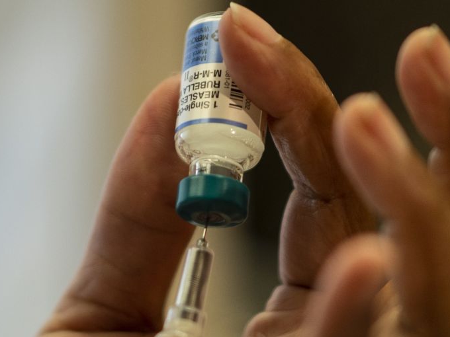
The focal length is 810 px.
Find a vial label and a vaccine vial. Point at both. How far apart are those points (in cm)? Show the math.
Vial label: at (212, 84), depth: about 15.4 cm
Vaccine vial: at (214, 132), depth: about 15.2 cm
Offset in the image plane: about 0.9 cm
Depth offset = 15.4 - 15.2 = 0.2 cm
Total distance = sqrt(offset in the image plane^2 + depth offset^2) = sqrt(0.9^2 + 0.2^2) = 0.9 cm
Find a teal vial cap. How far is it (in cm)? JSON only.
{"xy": [212, 201], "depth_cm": 14.5}
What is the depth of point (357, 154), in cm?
11.7
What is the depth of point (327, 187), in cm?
16.9
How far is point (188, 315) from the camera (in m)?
0.136
